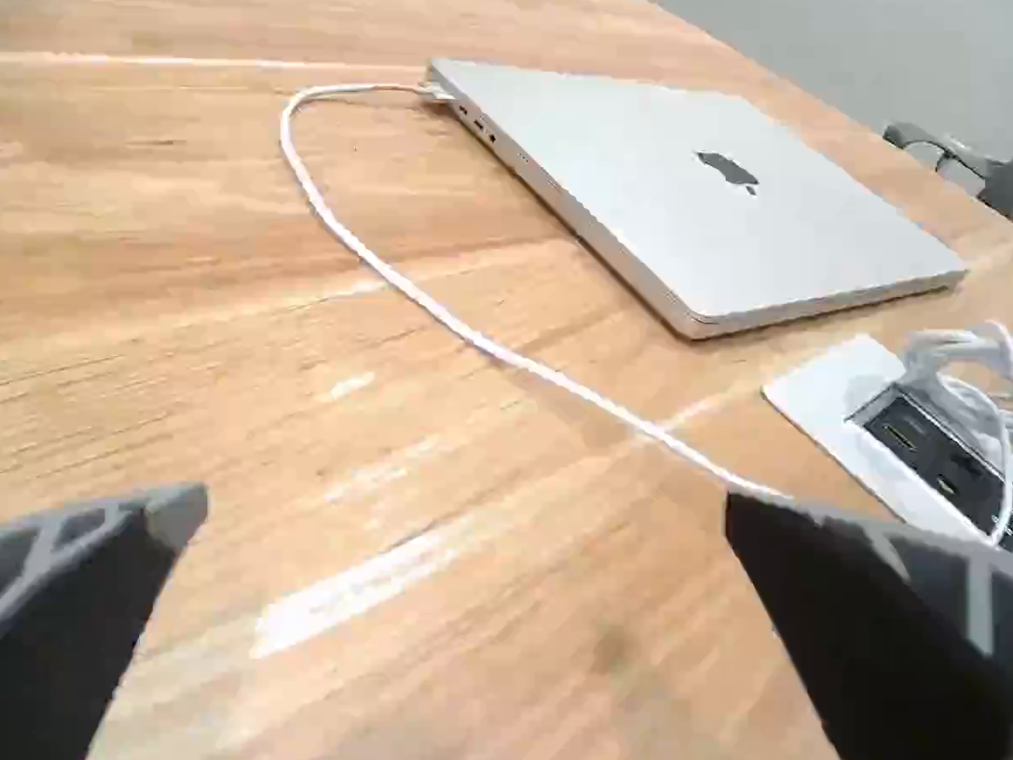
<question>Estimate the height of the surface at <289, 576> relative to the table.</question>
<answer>It's 0.0 cm up.</answer>
